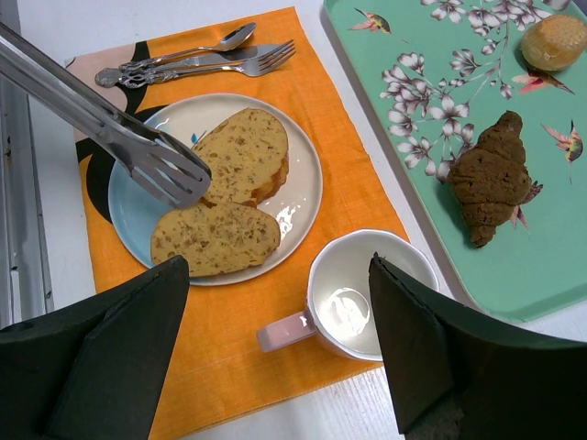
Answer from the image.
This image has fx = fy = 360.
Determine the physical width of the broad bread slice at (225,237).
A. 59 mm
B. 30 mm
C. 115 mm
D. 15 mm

A

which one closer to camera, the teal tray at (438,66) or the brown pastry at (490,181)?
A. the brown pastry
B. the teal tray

A

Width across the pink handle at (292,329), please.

16 mm

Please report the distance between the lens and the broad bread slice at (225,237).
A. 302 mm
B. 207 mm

A

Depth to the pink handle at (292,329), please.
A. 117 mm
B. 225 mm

B

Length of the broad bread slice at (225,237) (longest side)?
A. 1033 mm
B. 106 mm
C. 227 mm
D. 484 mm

B

